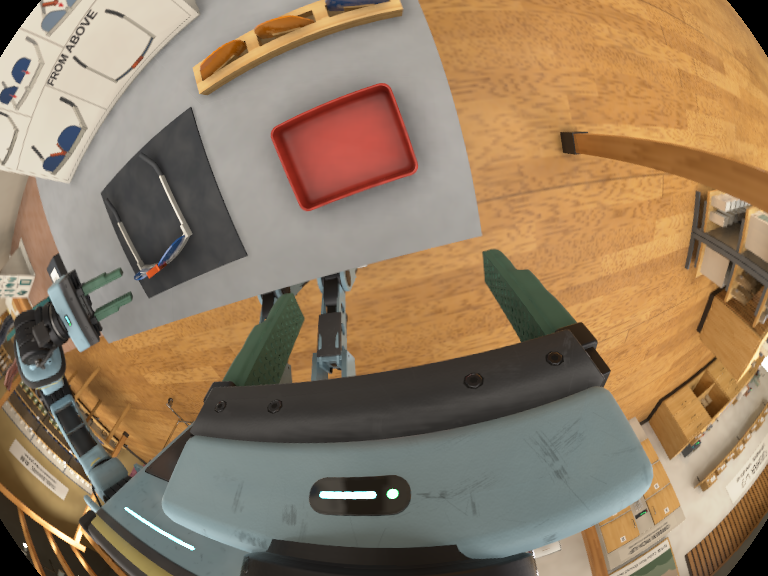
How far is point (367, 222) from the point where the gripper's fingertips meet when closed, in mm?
173

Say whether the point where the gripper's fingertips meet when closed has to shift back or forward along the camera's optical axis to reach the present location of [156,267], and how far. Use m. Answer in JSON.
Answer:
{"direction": "forward", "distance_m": 0.130}

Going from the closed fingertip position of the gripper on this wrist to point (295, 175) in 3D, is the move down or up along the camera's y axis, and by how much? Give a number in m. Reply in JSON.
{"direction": "up", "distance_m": 0.123}

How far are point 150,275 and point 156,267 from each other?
0.095ft

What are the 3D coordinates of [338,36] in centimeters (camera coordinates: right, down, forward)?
(-4.9, -27.0, 19.8)

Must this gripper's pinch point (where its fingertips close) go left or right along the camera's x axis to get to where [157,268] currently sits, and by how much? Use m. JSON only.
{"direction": "left", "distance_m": 0.319}

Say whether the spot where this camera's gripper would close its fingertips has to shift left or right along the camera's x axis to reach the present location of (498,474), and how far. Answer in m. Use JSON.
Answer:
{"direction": "right", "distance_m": 0.017}

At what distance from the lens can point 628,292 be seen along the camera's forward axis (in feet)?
4.452

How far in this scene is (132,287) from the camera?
1.161 feet

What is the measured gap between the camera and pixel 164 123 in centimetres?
22.8

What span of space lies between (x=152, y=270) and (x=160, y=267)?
0.025 m

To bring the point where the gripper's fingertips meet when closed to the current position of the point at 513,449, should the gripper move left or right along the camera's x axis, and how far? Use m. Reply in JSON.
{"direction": "right", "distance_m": 0.021}

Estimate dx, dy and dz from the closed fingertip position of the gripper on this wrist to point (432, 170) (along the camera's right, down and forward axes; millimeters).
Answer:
(51, -129, 123)

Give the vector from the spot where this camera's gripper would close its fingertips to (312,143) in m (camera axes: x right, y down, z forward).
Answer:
(-0.080, -0.156, 0.105)

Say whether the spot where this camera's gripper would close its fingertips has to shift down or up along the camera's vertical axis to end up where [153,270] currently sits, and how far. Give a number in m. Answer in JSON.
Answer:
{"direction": "up", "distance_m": 0.025}

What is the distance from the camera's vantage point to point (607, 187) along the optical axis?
1039mm

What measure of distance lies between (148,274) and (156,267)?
0.030 meters

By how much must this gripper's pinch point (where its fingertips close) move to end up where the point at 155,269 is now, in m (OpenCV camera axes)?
(-0.341, -0.027, 0.146)

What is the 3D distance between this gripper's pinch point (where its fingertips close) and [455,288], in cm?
125.7

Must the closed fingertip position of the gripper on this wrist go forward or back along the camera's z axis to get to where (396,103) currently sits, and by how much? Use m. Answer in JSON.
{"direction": "forward", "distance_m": 0.063}
